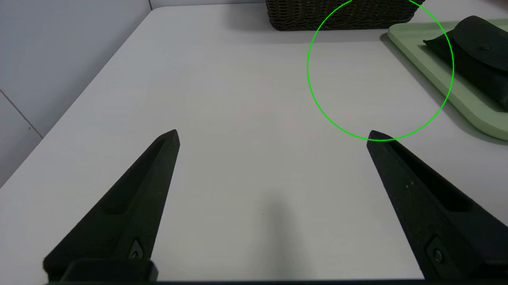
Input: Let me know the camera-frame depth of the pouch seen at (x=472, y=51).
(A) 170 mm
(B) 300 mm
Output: B
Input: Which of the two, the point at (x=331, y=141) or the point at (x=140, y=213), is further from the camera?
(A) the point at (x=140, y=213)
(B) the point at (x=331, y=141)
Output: B
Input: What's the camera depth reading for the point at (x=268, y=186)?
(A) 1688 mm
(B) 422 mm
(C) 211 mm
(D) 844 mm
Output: C
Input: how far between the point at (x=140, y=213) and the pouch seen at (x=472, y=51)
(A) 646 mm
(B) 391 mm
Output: B
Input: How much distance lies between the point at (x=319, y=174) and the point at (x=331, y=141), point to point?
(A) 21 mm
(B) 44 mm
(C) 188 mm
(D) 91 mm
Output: B
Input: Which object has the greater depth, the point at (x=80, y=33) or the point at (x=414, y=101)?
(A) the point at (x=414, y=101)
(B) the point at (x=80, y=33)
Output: B
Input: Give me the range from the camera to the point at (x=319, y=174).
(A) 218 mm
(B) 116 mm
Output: A
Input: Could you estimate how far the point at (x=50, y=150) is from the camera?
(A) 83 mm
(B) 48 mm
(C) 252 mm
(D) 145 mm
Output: C
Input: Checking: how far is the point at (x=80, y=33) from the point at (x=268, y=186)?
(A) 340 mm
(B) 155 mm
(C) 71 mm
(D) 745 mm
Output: A
